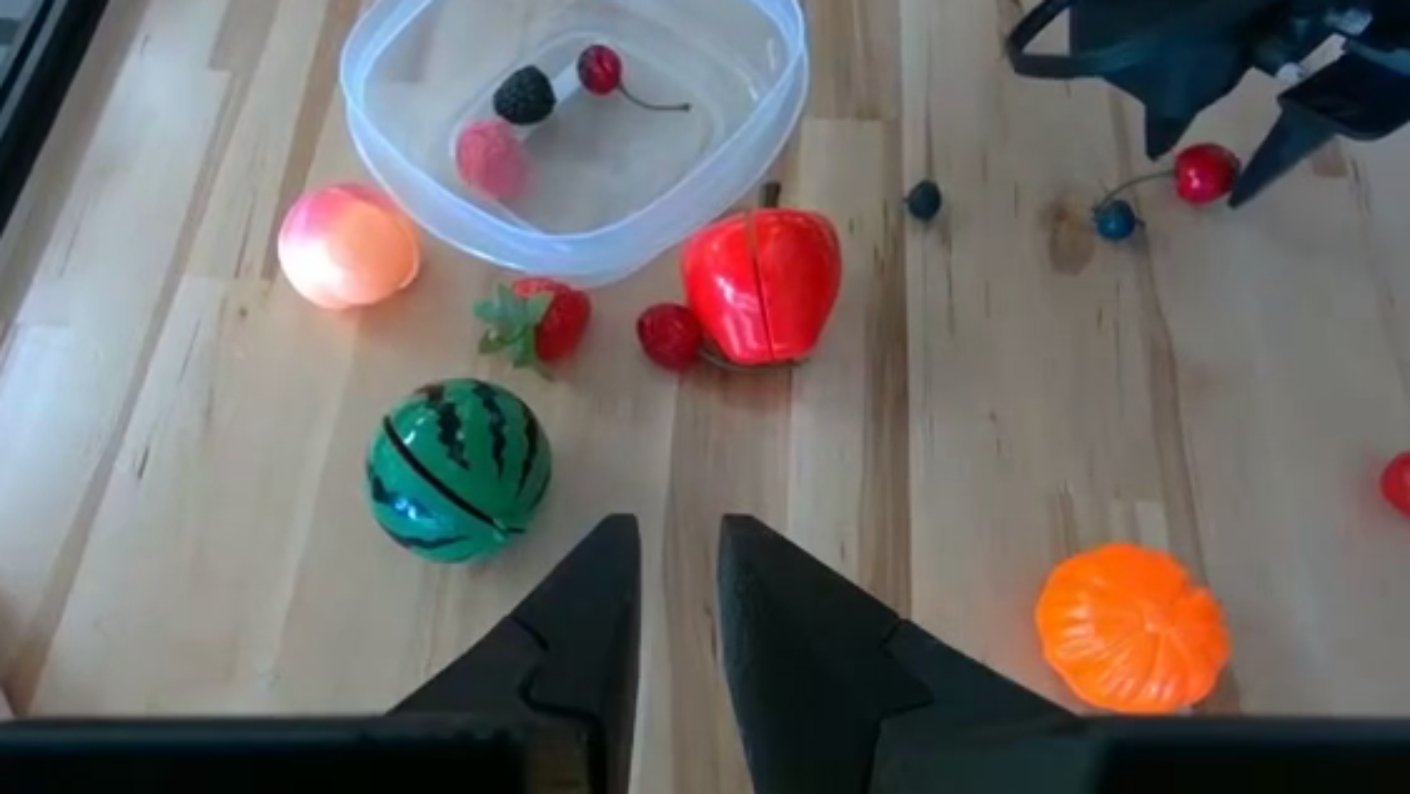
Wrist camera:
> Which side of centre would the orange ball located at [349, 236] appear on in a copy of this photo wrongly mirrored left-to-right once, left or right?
right
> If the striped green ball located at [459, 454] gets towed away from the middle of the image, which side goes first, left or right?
left
